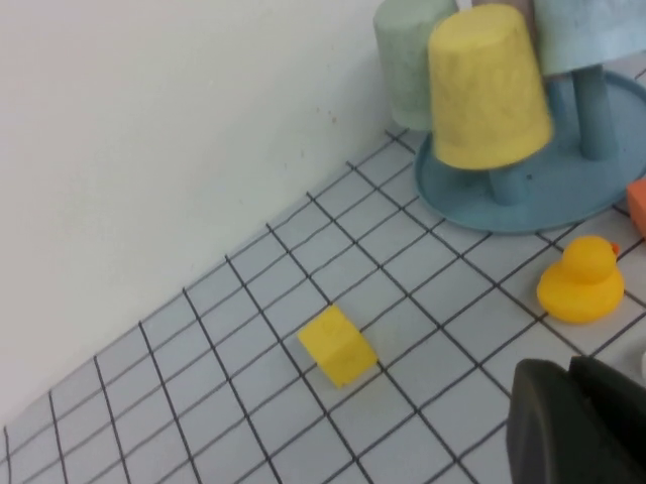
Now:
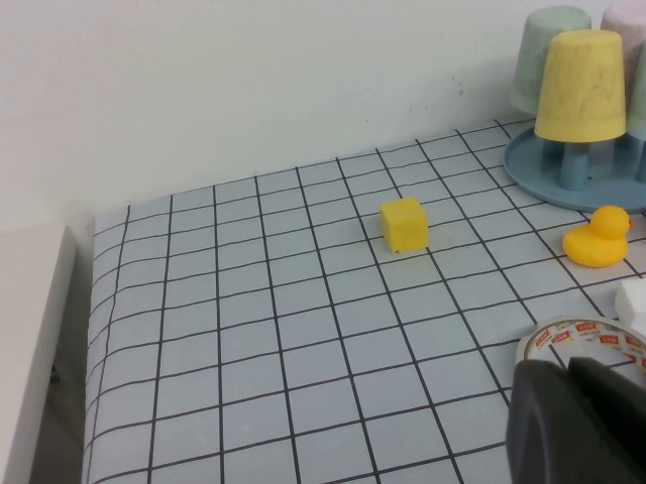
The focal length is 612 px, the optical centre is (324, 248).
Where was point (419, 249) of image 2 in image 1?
[369, 369]
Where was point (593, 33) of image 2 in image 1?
[473, 26]
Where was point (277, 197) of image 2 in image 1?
[174, 346]
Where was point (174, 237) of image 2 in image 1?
[68, 461]
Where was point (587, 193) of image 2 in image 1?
[534, 201]
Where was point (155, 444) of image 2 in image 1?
out of view
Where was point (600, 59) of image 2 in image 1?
[492, 62]
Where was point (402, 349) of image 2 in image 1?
out of view
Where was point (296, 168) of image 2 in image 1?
[184, 292]
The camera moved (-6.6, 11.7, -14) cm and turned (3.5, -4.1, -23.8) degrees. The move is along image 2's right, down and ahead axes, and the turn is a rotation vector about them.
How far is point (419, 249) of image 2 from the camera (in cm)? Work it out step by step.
In image 1: (369, 369)
Lens distortion: small
With the camera's turn undone = (369, 369) rotated by (-3.5, 4.1, 23.8) degrees = (351, 425)
Shift in y = 425 − 249 = 176 px
Pixels from centre = 425 − 248 = 177 px
Depth = (focal length × move down − pixels from centre × move ahead) ÷ shift = (612 × 11.7 − 177 × (-14)) ÷ 176 = (7160.4 − (-2478)) ÷ 176 = 9638.4 ÷ 176 = 54.8 cm
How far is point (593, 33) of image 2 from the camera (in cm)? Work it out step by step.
In image 1: (473, 26)
Lens distortion: small
With the camera's turn undone = (473, 26) rotated by (-3.5, 4.1, 23.8) degrees = (587, 149)
Shift in y = 149 − 33 = 116 px
Pixels from centre = 149 − 248 = -99 px
Depth = (focal length × move down − pixels from centre × move ahead) ÷ shift = (612 × 11.7 − (-99) × (-14)) ÷ 116 = (7160.4 − 1386) ÷ 116 = 5774.4 ÷ 116 = 49.8 cm
